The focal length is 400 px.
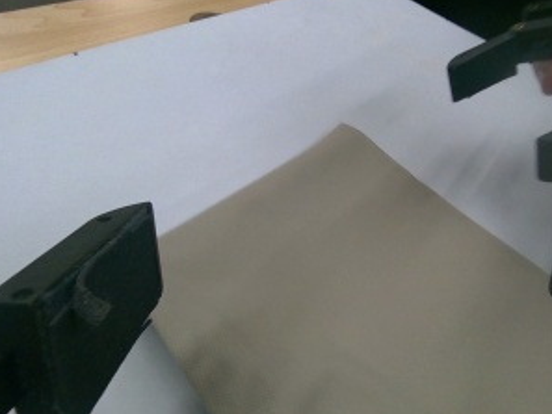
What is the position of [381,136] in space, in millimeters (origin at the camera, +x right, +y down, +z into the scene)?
(78, -52, 292)

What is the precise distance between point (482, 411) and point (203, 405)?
118 mm

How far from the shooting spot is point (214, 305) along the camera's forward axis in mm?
176

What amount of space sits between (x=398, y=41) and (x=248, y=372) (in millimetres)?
370

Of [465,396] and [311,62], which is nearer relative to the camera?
[465,396]

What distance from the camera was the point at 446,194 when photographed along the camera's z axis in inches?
10.37

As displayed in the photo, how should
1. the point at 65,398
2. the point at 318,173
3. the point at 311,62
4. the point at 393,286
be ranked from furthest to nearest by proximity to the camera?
1. the point at 311,62
2. the point at 318,173
3. the point at 393,286
4. the point at 65,398

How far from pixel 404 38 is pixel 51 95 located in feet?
1.104

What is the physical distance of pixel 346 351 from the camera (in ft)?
0.566

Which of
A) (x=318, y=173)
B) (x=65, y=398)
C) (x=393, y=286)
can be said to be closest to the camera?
(x=65, y=398)

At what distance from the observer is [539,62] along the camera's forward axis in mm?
213

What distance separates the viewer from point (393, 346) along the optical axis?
7.02 inches

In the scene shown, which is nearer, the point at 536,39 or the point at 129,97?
the point at 536,39

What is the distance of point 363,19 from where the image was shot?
427 millimetres

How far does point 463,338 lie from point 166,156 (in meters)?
0.184

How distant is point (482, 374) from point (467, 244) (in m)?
0.081

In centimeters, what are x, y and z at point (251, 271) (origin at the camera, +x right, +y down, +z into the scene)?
(-1.1, 3.1, 19.1)

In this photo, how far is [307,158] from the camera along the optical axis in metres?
0.256

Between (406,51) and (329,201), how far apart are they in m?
0.247

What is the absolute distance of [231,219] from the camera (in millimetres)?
210

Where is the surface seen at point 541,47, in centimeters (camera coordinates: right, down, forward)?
(14.4, -8.7, 20.6)

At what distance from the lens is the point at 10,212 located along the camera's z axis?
0.192 metres

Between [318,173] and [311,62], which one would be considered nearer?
[318,173]
